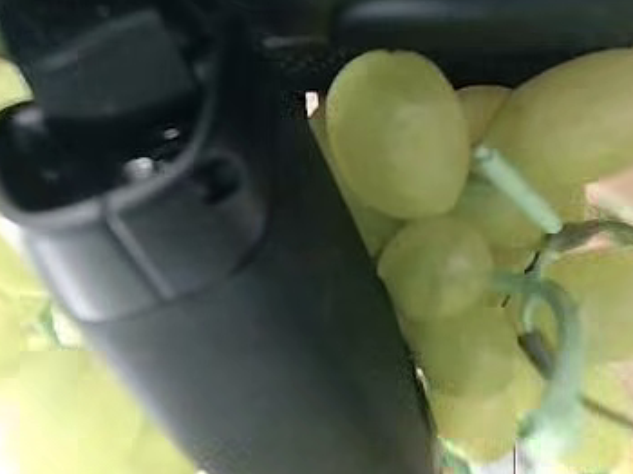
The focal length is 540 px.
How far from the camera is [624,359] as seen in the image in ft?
0.287

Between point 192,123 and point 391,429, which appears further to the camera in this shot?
point 391,429

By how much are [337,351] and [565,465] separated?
0.169 feet

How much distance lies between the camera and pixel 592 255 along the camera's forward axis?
8.6cm

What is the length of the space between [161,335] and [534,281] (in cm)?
5.6

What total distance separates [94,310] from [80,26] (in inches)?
1.17

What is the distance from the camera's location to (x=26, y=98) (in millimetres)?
64

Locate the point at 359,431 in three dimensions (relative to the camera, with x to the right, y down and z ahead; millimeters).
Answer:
(6, 26, 73)

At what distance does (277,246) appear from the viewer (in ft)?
0.200

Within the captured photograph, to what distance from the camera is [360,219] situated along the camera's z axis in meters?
0.080

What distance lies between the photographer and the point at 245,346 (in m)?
0.065

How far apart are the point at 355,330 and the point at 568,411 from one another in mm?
42

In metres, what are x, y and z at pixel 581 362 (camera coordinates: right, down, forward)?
(0.042, 0.020, 0.083)

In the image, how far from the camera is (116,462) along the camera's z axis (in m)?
0.079

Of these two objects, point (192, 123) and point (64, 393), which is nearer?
point (192, 123)

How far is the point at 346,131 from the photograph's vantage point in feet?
0.236

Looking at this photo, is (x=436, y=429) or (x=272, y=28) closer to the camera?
(x=272, y=28)

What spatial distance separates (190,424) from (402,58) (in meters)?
0.053

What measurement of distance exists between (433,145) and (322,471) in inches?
1.83

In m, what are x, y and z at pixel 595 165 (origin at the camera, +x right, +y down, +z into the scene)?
(0.040, -0.010, 0.076)

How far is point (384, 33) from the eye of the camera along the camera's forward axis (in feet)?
0.214
